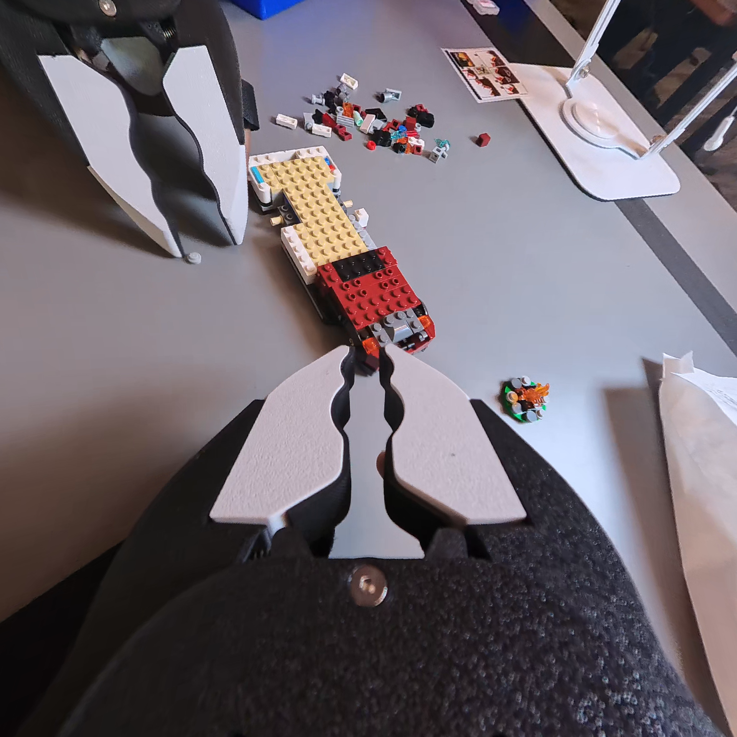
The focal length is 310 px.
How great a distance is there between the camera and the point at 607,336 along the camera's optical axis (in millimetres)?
261

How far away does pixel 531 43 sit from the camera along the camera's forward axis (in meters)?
0.43

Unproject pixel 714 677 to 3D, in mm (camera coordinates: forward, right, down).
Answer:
(173, 194, 173)

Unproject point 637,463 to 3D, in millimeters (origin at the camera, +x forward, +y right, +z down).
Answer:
(222, 193, 68)

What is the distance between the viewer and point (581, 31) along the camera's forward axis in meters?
2.27

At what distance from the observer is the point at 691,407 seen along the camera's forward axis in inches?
8.15

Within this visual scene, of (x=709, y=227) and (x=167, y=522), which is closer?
(x=167, y=522)

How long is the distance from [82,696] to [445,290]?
9.68 inches

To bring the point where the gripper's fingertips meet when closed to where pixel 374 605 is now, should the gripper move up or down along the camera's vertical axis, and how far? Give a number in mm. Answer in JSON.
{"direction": "down", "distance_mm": 45}

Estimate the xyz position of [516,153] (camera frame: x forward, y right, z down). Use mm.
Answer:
(329, 158, -228)

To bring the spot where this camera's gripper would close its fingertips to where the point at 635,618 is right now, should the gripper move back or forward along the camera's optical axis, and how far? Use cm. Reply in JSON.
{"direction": "back", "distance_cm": 9.5}

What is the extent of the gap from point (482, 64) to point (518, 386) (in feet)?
1.38

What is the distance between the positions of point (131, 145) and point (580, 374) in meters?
0.32

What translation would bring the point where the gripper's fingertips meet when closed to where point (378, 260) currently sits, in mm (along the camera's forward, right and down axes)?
(60, 7, -63)

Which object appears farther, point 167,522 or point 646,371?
point 646,371

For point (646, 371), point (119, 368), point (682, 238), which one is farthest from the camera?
point (682, 238)

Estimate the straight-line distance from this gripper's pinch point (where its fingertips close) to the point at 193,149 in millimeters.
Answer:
226

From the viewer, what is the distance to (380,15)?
0.37 metres

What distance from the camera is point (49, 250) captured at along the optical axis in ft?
0.60

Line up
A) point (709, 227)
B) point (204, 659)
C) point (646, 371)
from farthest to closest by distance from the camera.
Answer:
point (709, 227) → point (646, 371) → point (204, 659)

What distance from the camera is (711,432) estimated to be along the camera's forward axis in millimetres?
197

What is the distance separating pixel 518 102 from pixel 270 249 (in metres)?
0.37

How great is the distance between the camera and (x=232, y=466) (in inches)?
2.91

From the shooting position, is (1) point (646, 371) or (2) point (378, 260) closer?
(2) point (378, 260)

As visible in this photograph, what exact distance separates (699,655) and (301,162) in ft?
1.34

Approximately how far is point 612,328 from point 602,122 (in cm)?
28.7

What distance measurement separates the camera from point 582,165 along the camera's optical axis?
341mm
